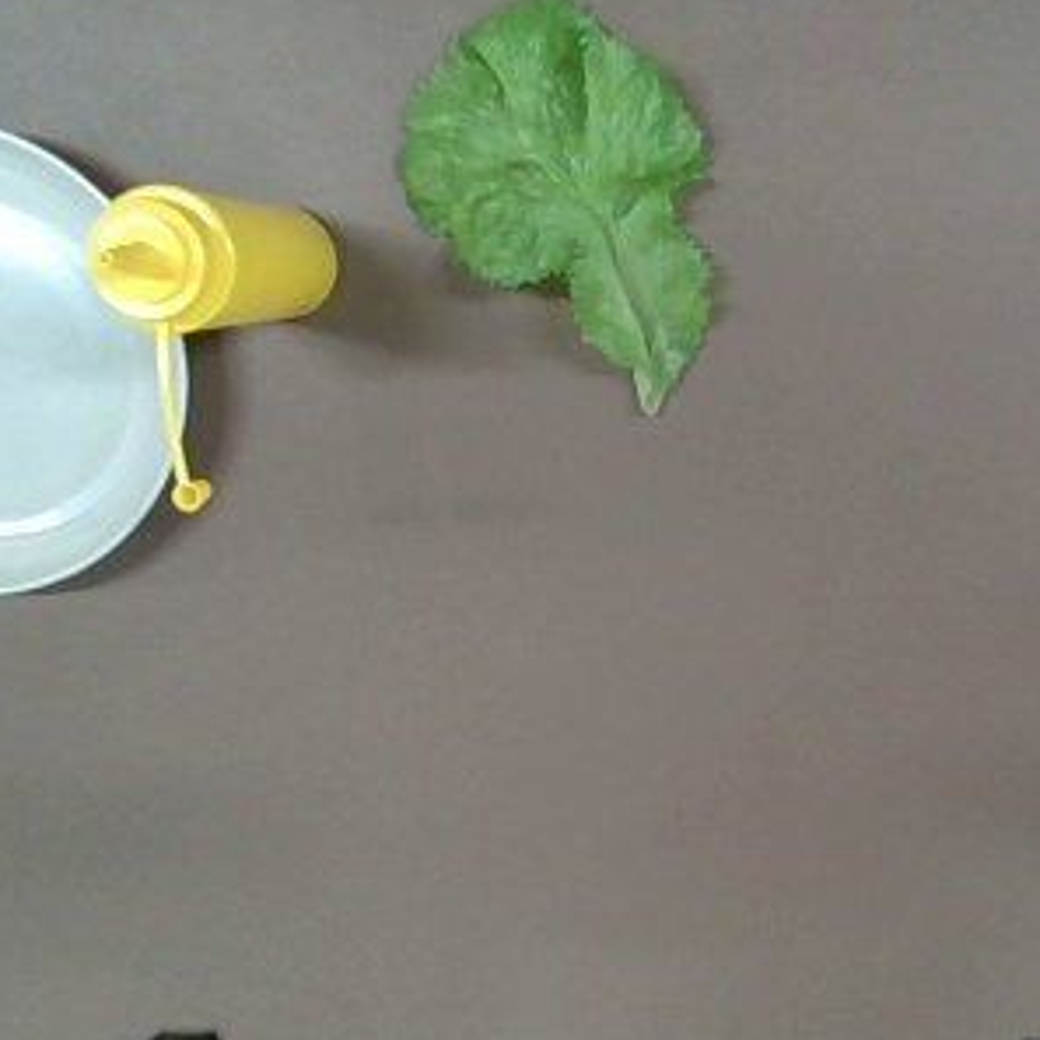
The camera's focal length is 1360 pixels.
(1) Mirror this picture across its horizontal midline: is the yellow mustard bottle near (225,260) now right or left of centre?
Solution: left
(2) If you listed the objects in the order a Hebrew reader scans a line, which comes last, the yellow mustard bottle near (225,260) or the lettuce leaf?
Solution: the yellow mustard bottle
